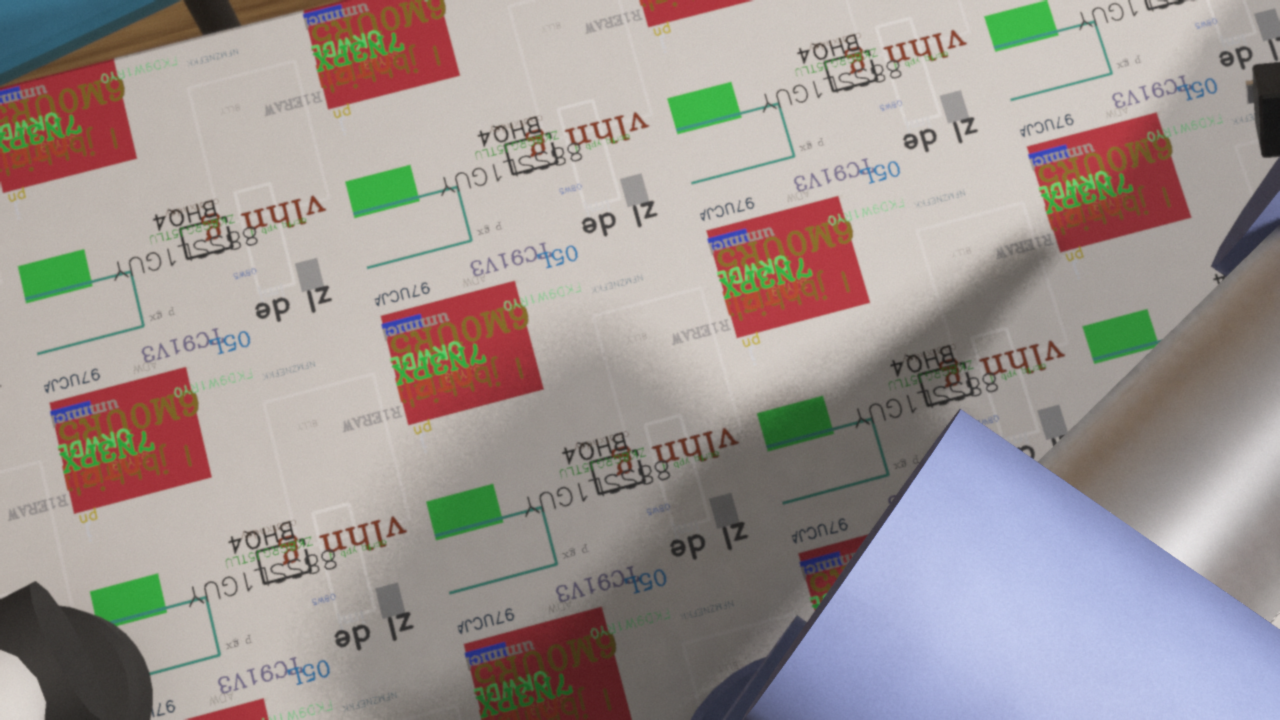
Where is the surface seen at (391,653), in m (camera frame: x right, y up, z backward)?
(-0.114, -0.135, -1.007)

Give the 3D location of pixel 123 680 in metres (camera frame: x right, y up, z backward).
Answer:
(-0.228, -0.142, -0.970)

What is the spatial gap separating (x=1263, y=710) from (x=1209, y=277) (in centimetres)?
56.8

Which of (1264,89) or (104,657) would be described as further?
(104,657)

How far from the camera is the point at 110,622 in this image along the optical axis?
100.1 cm

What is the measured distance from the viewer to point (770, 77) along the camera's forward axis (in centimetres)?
106.2

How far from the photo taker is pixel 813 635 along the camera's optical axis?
19.97 inches

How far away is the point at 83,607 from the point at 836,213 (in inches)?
15.64

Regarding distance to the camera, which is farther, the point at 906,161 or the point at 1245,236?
the point at 906,161

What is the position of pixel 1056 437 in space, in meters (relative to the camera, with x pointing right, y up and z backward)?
(0.195, -0.036, -1.027)

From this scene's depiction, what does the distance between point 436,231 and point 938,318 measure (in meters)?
0.24

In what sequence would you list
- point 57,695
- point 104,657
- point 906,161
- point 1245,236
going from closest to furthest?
1. point 1245,236
2. point 57,695
3. point 104,657
4. point 906,161

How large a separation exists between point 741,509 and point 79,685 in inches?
12.28

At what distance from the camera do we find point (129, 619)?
101.0 cm

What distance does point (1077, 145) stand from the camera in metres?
1.05

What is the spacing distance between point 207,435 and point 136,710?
134 mm

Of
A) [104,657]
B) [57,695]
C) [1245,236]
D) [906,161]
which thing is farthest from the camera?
[906,161]

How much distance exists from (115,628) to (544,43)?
0.34 m

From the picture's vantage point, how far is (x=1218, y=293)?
2.174 feet

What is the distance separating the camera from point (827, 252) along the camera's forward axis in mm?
1045

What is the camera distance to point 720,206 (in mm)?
1049

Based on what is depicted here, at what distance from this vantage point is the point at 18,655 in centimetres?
86.2
